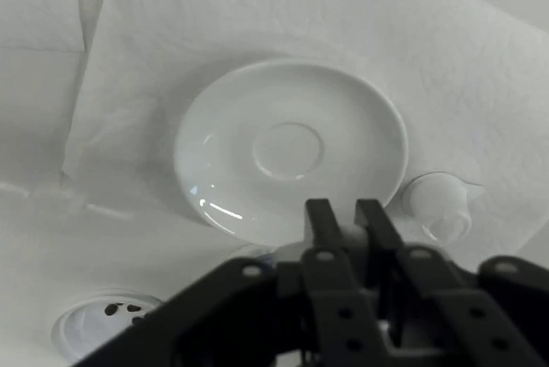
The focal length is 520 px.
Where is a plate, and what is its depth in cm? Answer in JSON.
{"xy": [289, 100], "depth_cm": 26.4}
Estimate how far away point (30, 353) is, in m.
0.41
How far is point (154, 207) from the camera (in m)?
0.32
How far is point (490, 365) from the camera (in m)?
0.08
